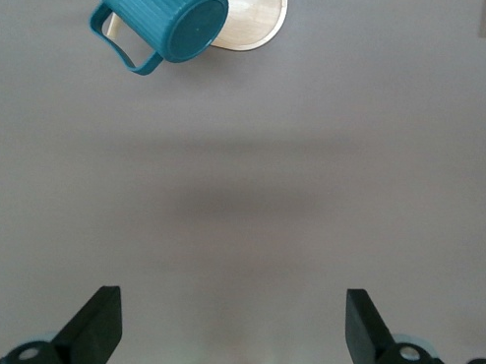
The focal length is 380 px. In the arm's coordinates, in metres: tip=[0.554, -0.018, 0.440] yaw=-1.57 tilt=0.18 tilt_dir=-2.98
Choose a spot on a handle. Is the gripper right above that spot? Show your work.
Handle: at (149, 69)
Where the gripper would land: (244, 115)
Offset right in the picture ≈ -0.094 m
Offset up in the picture ≈ 0.083 m
Picture right, in the arm's axes = (cos(yaw), sin(yaw)) = (cos(-1.57), sin(-1.57)) = (0.001, -1.000)
Picture up, in the arm's axes = (-sin(yaw), cos(yaw)) = (1.000, 0.001)
Move = offset right * picture right + offset up * picture up = -0.094 * (0.001, -1.000) + 0.083 * (1.000, 0.001) = (0.083, 0.094) m
Target = tip + move = (0.554, -0.018) + (0.083, 0.094) = (0.637, 0.076) m
Distance to move = sqrt(0.083^2 + 0.094^2) = 0.125 m
Lined up (within 0.02 m)? 0.125 >= 0.02, so no
